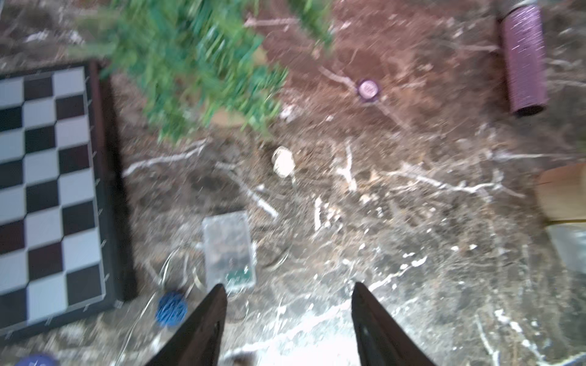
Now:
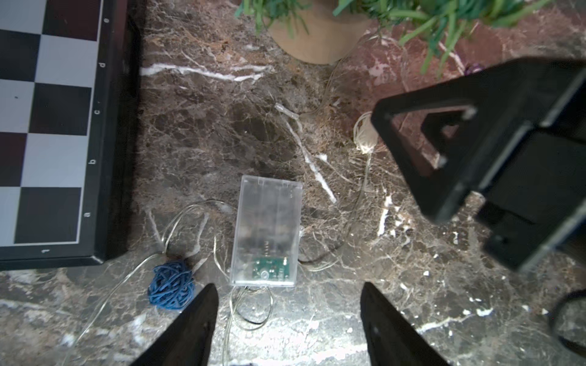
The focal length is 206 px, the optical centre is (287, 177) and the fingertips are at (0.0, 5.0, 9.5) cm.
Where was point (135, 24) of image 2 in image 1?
[112, 146]
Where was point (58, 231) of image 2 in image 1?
[91, 292]
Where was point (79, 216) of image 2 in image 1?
[102, 279]
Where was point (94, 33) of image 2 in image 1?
[88, 162]
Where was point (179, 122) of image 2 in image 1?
[155, 198]
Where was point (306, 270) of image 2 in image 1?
[267, 271]
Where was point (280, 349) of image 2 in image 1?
[260, 333]
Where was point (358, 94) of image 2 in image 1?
[276, 134]
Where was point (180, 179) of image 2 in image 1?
[164, 235]
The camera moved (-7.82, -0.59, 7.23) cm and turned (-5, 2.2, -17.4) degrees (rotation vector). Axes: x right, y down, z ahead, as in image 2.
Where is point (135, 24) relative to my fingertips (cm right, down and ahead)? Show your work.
In image 1: (112, 146)
Lens distortion: small, but non-square pixels can throw off triangulation
Depth ≈ 16.5 cm
Right of the camera ≈ -12.3 cm
Down from the camera ≈ -11.5 cm
Offset = (right, down, depth) - fingertips = (-12.3, -11.5, 16.5) - (0.0, 5.0, 9.5) = (-12.3, -16.5, 7.0) cm
Between the fingers? no
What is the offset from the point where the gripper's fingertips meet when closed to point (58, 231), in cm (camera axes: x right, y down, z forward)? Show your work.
In image 1: (91, 292)
Lens distortion: small, but non-square pixels can throw off triangulation
Depth ≈ 12.5 cm
Right of the camera ≈ -14.0 cm
Down from the camera ≈ 3.1 cm
Offset = (right, down, depth) - fingertips = (-14.0, 3.1, 12.5) - (0.0, 5.0, 9.5) = (-14.0, -1.9, 3.0) cm
Between the fingers? no
